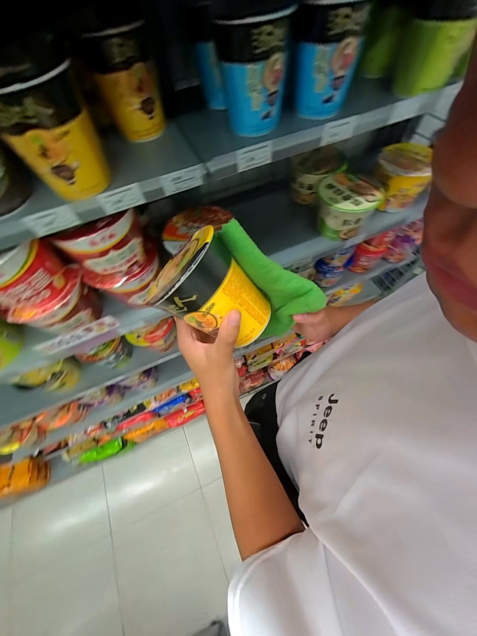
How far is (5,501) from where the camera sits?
1277 millimetres

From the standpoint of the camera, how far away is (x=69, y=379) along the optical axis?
0.696 metres

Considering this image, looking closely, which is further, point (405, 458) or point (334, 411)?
point (334, 411)

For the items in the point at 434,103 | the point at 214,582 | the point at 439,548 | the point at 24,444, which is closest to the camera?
the point at 439,548

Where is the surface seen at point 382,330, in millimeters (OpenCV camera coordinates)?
(142, 13, 234)

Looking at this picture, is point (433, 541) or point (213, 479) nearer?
point (433, 541)

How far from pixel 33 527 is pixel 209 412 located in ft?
6.510

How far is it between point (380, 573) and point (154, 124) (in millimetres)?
542

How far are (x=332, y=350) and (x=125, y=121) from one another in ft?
1.504

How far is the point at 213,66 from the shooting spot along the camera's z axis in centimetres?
41.4

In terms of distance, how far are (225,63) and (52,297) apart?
44.9 cm

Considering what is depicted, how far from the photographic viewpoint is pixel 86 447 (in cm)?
112.7

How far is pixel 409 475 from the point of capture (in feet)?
0.428

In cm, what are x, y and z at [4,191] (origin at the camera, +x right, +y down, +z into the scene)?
(-29.5, -15.9, 29.8)

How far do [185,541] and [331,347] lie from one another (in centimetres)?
140.0

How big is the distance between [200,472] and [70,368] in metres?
1.078

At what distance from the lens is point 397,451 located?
0.467 ft

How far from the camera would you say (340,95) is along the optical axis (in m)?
0.351

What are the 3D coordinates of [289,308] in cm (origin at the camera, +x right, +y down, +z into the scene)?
(6.0, -1.1, 27.9)

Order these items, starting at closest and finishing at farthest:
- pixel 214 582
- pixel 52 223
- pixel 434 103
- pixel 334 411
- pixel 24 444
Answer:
pixel 334 411 → pixel 52 223 → pixel 434 103 → pixel 24 444 → pixel 214 582

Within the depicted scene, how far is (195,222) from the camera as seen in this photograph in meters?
0.501

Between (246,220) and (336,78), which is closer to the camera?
(336,78)

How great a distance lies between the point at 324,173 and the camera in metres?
0.572
